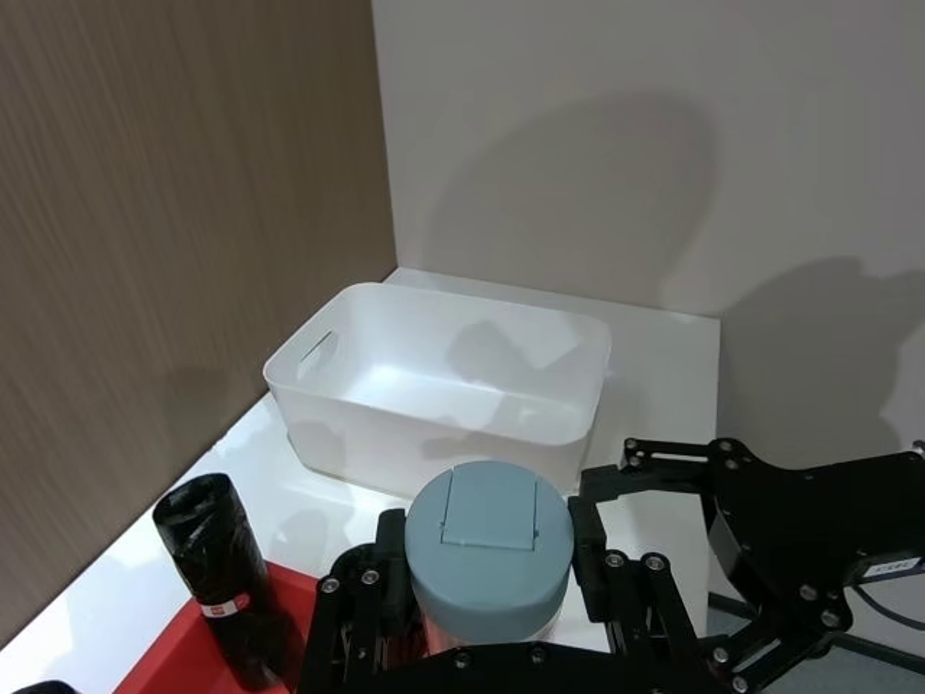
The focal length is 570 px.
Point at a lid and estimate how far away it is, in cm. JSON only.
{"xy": [489, 541], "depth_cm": 16.7}
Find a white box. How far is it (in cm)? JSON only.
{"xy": [402, 383], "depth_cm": 67.7}
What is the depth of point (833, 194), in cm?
64.7
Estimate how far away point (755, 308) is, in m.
0.748
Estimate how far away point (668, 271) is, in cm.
76.8
